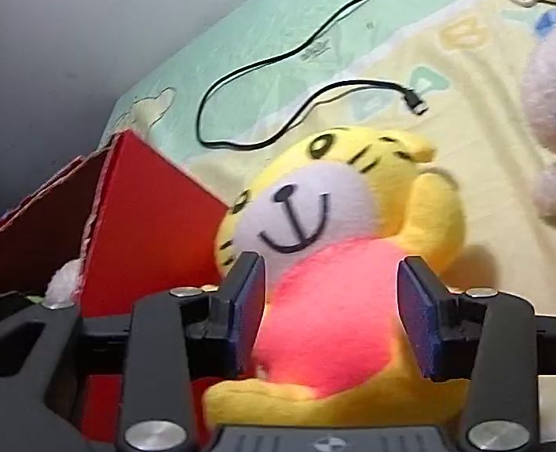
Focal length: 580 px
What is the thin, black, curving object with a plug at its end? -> A cable
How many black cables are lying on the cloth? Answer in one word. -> One
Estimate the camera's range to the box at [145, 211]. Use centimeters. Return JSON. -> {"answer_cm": 33.4}
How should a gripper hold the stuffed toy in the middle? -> Gently, around its soft body
